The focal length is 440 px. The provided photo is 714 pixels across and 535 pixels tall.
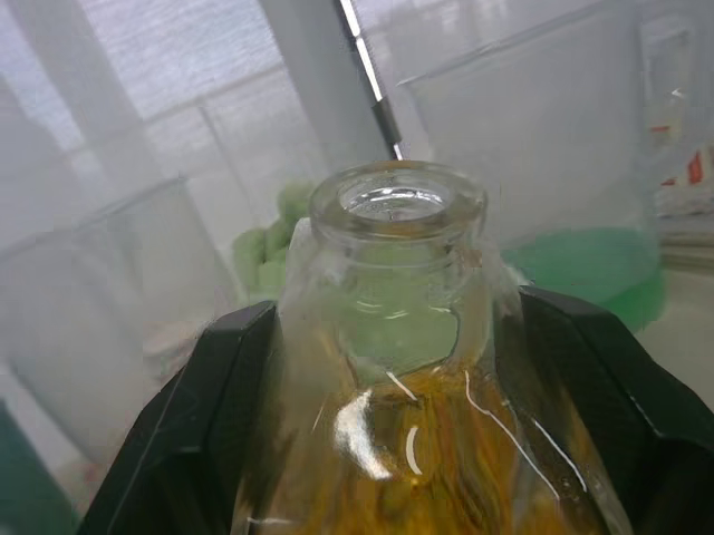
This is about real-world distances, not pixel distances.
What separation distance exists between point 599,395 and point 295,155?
0.631 m

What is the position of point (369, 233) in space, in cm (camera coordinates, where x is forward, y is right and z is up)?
(9.4, 0.3, 0.7)

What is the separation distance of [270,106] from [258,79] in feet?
0.125

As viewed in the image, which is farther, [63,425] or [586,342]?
[63,425]

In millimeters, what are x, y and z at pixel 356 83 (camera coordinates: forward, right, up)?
(646, -1, 273)

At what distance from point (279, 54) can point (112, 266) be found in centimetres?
44.1

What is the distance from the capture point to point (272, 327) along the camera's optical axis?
9.0 cm

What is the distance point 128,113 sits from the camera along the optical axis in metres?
0.573

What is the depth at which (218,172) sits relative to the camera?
2.057 feet

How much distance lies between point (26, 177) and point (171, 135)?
18.9 cm

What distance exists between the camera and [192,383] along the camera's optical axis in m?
0.067

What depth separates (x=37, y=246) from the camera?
254mm

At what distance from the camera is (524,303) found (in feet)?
0.296

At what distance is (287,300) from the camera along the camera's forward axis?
0.099 metres

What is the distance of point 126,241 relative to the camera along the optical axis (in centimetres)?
28.2

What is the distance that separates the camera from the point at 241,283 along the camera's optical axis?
36.9 centimetres

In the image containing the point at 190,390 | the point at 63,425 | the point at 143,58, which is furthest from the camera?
the point at 143,58

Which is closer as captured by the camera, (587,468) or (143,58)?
(587,468)

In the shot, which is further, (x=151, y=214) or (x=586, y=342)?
(x=151, y=214)

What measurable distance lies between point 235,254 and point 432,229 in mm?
318

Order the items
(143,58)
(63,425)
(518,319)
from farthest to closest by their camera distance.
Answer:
(143,58)
(63,425)
(518,319)

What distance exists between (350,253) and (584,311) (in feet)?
0.155

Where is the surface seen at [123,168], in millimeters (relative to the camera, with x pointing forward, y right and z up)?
(590, -317, 134)
